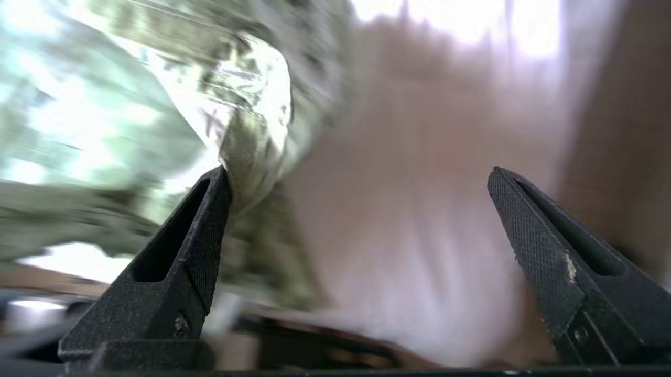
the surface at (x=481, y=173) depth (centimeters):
42.2
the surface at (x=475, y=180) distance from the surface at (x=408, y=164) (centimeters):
8.6
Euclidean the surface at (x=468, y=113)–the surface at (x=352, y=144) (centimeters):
15.1
